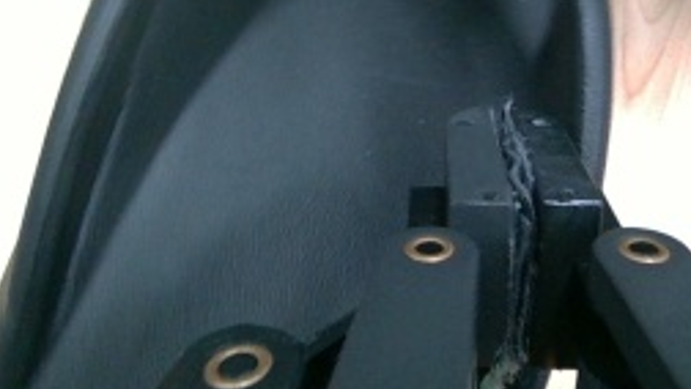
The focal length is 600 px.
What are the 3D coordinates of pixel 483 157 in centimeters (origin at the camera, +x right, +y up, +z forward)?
(2.1, 0.6, 8.8)

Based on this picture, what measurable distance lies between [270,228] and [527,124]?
7.1 cm

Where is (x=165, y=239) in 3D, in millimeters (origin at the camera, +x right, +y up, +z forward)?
(-38, -9, 137)

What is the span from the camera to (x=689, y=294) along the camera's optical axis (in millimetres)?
59

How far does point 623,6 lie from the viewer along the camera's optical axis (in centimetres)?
17.6

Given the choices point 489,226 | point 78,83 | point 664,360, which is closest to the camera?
point 664,360

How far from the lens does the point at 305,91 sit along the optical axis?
0.512 ft

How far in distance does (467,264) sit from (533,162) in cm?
2.4

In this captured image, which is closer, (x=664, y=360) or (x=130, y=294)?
(x=664, y=360)

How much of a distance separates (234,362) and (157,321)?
7.1 cm

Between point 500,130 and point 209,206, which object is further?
point 209,206

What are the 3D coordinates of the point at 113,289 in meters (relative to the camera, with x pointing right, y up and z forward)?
(-0.046, -0.019, 0.130)

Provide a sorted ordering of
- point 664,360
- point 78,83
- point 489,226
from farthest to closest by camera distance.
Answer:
point 78,83 → point 489,226 → point 664,360

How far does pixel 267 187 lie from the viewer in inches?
5.85

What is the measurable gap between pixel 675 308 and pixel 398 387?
3.0 cm

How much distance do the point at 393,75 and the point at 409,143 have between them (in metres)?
0.02

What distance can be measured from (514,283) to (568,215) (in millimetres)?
12

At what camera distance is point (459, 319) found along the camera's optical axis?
0.06 meters

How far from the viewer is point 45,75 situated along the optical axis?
13.7 cm

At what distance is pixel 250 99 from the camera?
15.3 centimetres

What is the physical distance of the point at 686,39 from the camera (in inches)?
6.99

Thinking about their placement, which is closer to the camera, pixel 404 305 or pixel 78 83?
pixel 404 305

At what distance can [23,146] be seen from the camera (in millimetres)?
132
